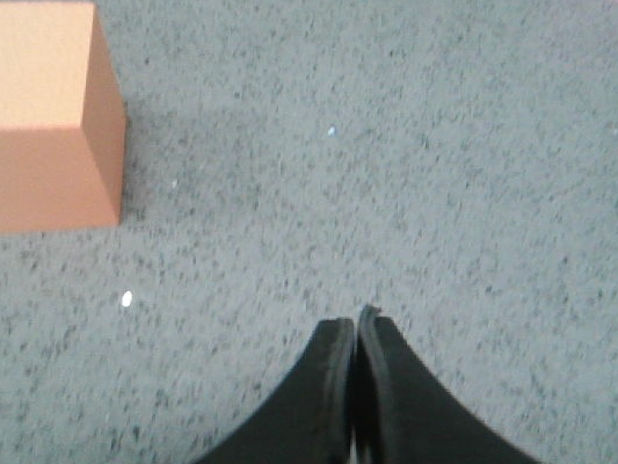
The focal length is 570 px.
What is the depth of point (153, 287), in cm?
22.3
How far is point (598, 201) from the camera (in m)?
0.277
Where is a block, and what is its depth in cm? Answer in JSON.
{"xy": [53, 104], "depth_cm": 18.8}
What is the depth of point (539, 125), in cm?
29.9
